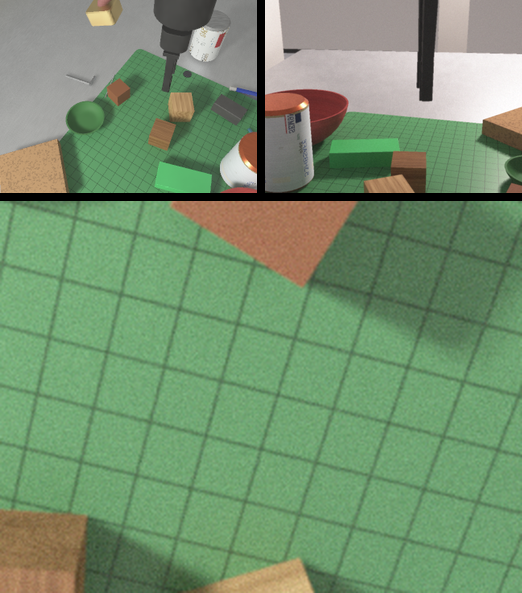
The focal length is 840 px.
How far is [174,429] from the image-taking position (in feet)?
0.835

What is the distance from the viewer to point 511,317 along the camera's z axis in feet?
0.849

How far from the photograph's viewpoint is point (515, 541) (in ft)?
0.905

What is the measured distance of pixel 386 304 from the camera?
0.832 ft

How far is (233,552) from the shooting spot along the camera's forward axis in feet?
0.873

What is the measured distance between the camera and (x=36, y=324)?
0.795 ft

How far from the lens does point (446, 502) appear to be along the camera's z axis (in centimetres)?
27.0
